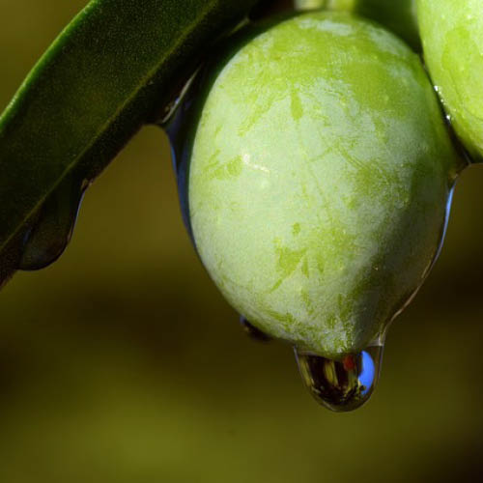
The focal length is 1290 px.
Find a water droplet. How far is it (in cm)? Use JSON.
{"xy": [53, 225], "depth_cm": 7.5}
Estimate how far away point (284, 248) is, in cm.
7.1
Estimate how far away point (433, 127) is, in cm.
7.4
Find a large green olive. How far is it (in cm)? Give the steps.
Pixel: (318, 178)
Opposite edges: (318, 13), (321, 355)
Span in pixels = √((321 − 318)² + (355 − 13)²) = 342 px
Actual span ≈ 1.9 cm
Depth = focal length × actual span ÷ span in pixels = 1290 × 1.9 ÷ 342 = 7.2 cm
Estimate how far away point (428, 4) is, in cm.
7.4
